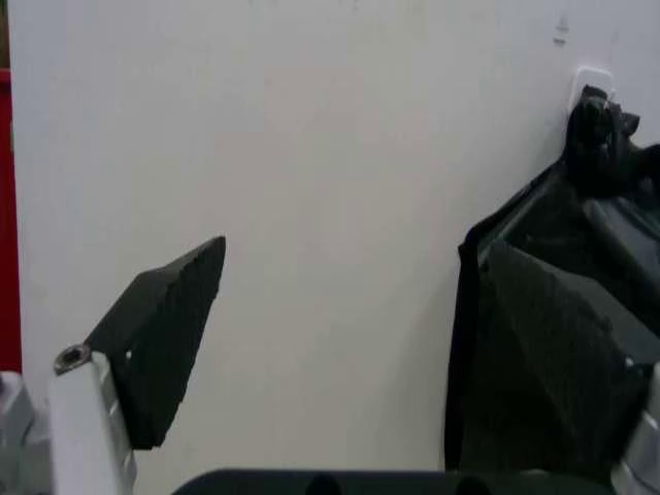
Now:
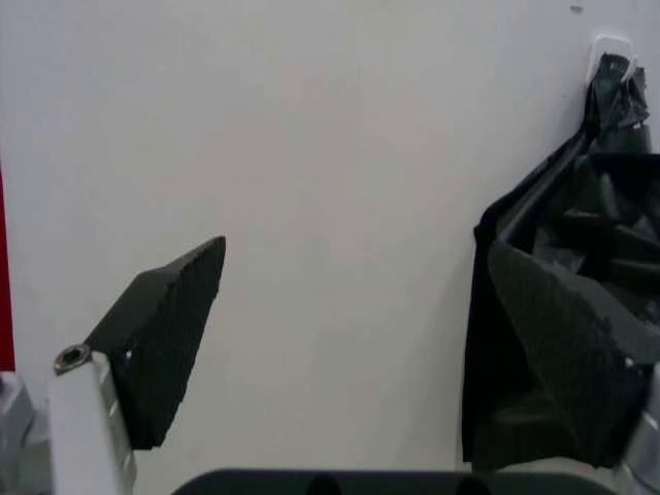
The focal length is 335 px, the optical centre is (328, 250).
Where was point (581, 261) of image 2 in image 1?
hidden
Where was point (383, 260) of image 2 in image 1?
[371, 273]
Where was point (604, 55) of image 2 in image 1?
[586, 87]
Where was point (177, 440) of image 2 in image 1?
[173, 436]
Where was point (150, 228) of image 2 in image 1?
[151, 235]
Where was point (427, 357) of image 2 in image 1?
[412, 367]
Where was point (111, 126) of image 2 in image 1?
[117, 138]
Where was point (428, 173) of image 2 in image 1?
[415, 192]
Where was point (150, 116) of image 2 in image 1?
[153, 130]
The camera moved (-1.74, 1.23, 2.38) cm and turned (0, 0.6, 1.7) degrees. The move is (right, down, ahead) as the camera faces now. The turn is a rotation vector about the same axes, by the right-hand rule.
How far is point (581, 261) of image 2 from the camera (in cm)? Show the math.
Match in image 1: hidden, so can't triangulate
Estimated depth ≈ 41.6 cm
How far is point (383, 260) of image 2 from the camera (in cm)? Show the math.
Match in image 1: (371, 273)
Lens distortion: small
With the camera's turn undone = (371, 273) rotated by (0, -0.6, -1.7) degrees = (368, 272)
Disparity in x = 368 − 383 = -15 px
Pixels from centre = 368 − 328 = 40 px
Depth = (focal length × move right − pixels from centre × move ahead) / disparity = (335 × (-1.74) − 40 × 2.38) / (-15) = (-582.9 − 95.2) / (-15) = -678.1 / (-15) = 45.2 cm
